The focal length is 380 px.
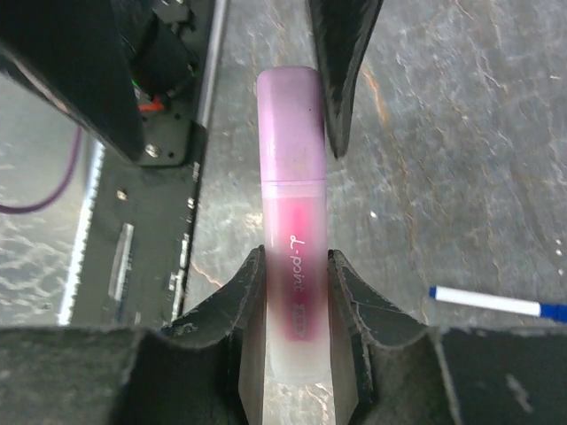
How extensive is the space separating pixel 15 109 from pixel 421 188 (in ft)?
1.55

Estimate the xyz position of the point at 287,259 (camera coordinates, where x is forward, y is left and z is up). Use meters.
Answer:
(0.138, -0.002, -0.017)

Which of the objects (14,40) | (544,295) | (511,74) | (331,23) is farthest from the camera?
(511,74)

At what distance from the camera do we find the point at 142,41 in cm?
32.6

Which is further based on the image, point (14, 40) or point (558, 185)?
point (558, 185)

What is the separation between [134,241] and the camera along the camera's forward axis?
0.37 m

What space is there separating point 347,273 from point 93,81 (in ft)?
0.38

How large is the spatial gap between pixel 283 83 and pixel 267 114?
0.01 metres

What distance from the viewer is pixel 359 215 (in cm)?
30.8

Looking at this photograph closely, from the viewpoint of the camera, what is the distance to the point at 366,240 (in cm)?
30.1

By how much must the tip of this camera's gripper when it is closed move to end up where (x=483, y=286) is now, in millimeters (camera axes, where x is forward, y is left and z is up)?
(117, -137, -36)

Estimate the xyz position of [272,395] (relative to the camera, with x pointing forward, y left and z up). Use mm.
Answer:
(297, 8, -142)

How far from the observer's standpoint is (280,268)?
13.8 centimetres

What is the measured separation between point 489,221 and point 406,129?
98mm

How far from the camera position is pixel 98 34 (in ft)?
0.48

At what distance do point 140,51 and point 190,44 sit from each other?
81 millimetres

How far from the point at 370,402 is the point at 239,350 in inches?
0.97

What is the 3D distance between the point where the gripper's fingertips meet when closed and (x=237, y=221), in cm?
19.9

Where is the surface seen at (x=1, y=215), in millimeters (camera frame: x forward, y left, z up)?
(436, 310, -3)

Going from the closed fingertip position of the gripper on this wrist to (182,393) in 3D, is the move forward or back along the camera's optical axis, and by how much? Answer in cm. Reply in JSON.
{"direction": "back", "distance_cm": 9.9}

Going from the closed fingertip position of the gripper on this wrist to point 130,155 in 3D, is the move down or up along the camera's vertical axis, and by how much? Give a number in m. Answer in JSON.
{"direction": "up", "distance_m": 0.041}

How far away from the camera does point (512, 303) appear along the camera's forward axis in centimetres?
25.1

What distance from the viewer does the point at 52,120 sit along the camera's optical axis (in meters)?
0.45

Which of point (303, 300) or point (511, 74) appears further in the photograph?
point (511, 74)

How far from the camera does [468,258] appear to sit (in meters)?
0.27

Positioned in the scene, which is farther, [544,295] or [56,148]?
[56,148]

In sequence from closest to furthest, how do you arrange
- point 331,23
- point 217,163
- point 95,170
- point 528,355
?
1. point 528,355
2. point 331,23
3. point 217,163
4. point 95,170
